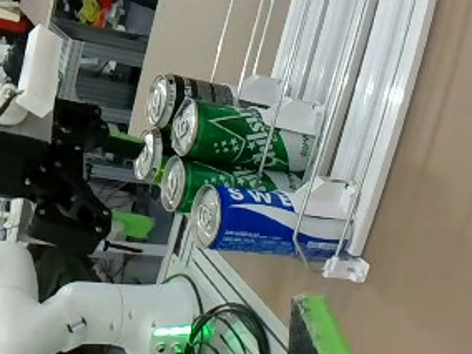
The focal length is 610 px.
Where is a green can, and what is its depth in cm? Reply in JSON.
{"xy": [218, 135], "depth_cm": 53.0}
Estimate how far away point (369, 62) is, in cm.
51.9
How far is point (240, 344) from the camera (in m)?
0.93
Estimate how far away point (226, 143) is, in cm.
53.7
